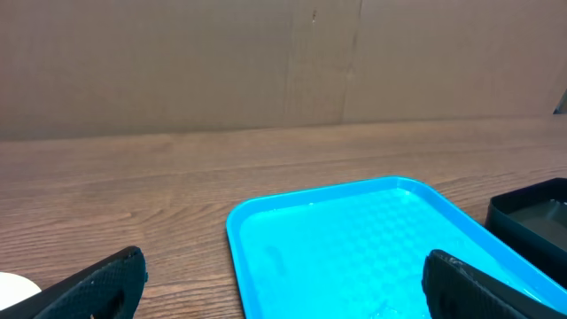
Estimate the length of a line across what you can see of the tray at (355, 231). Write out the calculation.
True size ≈ 31.6 cm
Edge pixels: (230, 247), (508, 247)
Size in the image = 508 - 230 = 278 px
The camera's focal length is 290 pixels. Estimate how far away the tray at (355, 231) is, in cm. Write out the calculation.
Distance = focal length × true size / size in the image = 290 × 31.6 / 278 = 33.0 cm
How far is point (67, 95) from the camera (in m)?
0.518
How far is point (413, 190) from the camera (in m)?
0.435
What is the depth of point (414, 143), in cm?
60.7
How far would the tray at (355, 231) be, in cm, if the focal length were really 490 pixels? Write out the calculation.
Distance = focal length × true size / size in the image = 490 × 31.6 / 278 = 55.7 cm
